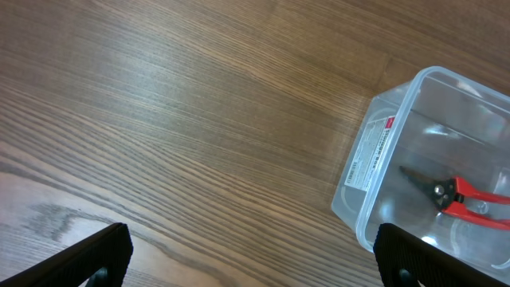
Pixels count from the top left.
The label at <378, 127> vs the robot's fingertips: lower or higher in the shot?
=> The label at <378, 127> is higher in the shot.
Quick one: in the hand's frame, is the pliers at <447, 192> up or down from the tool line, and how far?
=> The up/down move of the end effector in its own frame that lines it up with the pliers at <447, 192> is 12.7 centimeters down.
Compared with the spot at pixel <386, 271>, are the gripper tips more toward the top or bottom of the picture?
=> The gripper tips are closer to the top edge than the spot at pixel <386, 271>.
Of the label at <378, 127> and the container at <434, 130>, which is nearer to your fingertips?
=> It's the label.
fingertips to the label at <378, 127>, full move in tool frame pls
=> The fingertips will meet the label at <378, 127> after a gripper-frame move of 12.6 centimeters to the right, 2.9 centimeters down and 17.4 centimeters forward.
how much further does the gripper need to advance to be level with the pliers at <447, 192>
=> Roughly 19.7 centimeters ahead of the tips.
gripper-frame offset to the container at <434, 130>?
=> It's 24.0 centimeters to the right, 6.1 centimeters down and 24.6 centimeters forward in the gripper's frame.
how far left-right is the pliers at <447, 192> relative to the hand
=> Just about 24.6 centimeters to the right.
